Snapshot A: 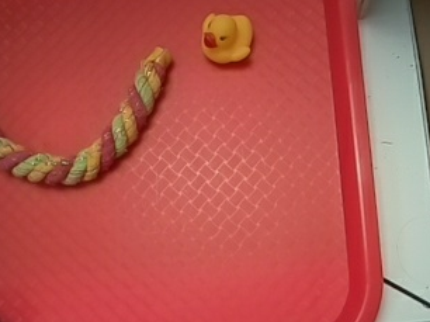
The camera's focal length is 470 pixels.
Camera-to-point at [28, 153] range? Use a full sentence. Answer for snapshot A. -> The point at [28, 153] is at a depth of 299 millimetres.
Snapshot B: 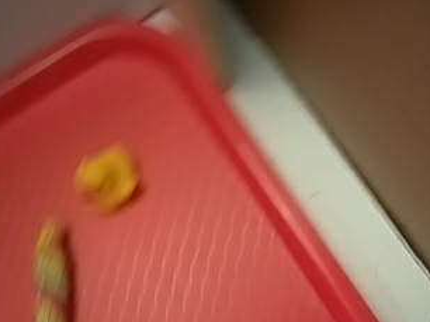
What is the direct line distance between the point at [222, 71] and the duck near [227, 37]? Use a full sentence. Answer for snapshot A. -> A string stretched from the point at [222, 71] to the duck near [227, 37] would measure 21 millimetres.
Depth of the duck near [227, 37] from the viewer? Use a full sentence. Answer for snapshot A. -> The z-distance from the camera to the duck near [227, 37] is 293 millimetres.
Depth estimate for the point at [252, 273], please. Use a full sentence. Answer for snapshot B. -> The point at [252, 273] has a depth from the camera of 252 millimetres.
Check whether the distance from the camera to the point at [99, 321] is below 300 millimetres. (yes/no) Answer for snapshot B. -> Yes.
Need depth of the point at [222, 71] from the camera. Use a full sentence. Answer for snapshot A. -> The estimated depth of the point at [222, 71] from the camera is 304 millimetres.
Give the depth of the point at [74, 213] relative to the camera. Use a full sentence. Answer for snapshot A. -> The point at [74, 213] appears at a camera distance of 294 millimetres.
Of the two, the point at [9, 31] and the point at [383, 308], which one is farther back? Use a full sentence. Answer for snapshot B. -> From the camera's viewpoint, the farther of the point at [9, 31] and the point at [383, 308] is the point at [9, 31].
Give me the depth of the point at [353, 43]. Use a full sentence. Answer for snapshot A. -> The distance between the lens and the point at [353, 43] is 284 millimetres.
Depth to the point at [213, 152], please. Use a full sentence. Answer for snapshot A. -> The distance between the lens and the point at [213, 152] is 293 millimetres.
